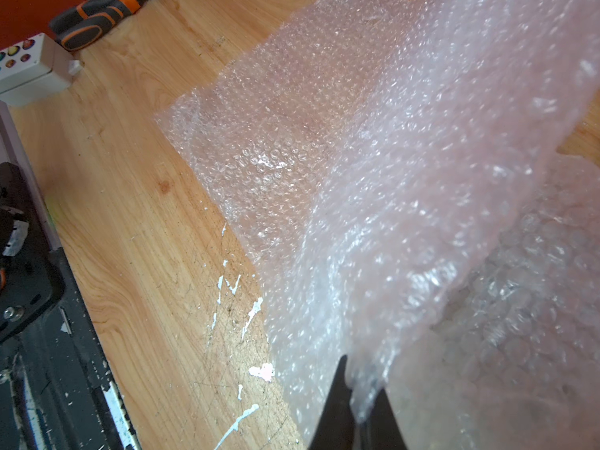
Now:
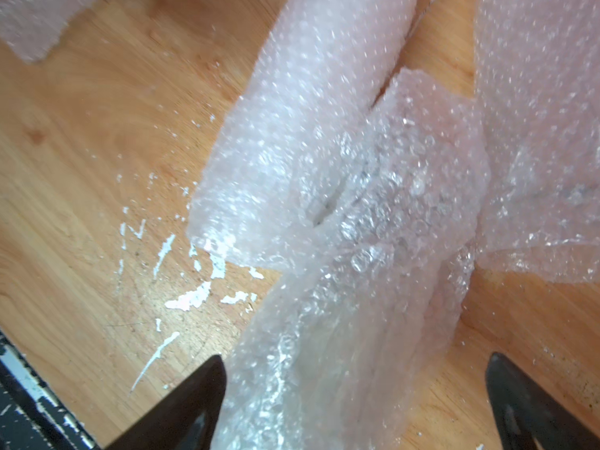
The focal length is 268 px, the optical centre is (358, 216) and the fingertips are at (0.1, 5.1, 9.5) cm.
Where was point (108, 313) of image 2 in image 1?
[196, 368]
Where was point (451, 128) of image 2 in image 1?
out of view
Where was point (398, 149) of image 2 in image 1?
[558, 259]
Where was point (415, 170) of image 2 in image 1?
[586, 292]
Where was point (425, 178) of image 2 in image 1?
[599, 303]
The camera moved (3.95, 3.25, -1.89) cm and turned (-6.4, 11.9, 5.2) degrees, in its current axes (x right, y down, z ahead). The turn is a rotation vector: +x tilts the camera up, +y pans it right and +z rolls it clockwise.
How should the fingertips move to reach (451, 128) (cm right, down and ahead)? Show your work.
Same point in image 1: out of view, so can't triangulate
Depth by eye ≈ 15.6 cm
Right of the camera ≈ 5.5 cm
Down from the camera ≈ -4.8 cm
Offset = (right, down, depth) - fingertips = (5.5, -4.8, 15.6) - (0.1, 5.1, 9.5) = (5.4, -9.9, 6.1) cm
Between the fingers? no
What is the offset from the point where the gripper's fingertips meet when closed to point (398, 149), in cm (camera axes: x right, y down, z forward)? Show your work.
Same point in image 1: (558, 259)
Lens distortion: small
Without the rotation = (558, 259) rotated by (6.4, -11.9, -5.2) degrees = (482, 212)
Parallax in x = 482 - 398 = 84 px
Pixels from centre = 482 - 358 = 124 px
Depth = (focal length * move right - pixels from centre * move ahead) / parallax = (268 * 3.95 - 124 * (-1.89)) / 84 = (1058.6 - (-234.36)) / 84 = 1292.96 / 84 = 15.4 cm
Right of the camera ≈ 2.3 cm
Down from the camera ≈ -3.6 cm
Offset = (right, down, depth) - fingertips = (2.3, -3.6, 15.4) - (0.1, 5.1, 9.5) = (2.2, -8.7, 5.9) cm
Between the fingers? no
